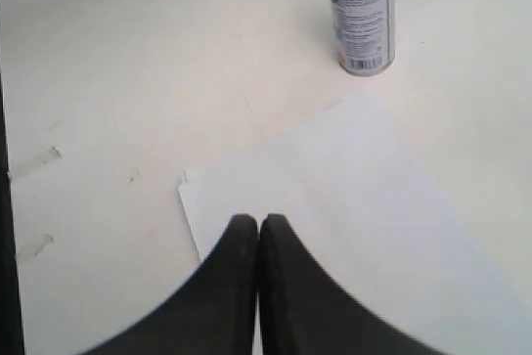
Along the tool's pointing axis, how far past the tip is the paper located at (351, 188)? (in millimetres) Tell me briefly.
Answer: 305 millimetres ahead.
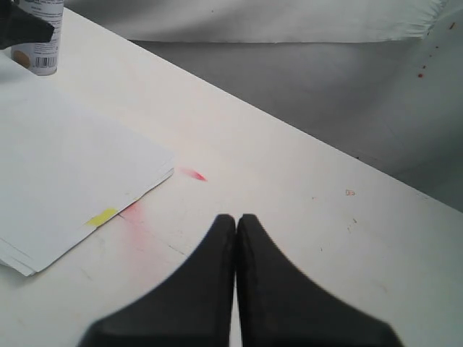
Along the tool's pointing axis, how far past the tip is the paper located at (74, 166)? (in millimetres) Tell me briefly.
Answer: 254 millimetres ahead.
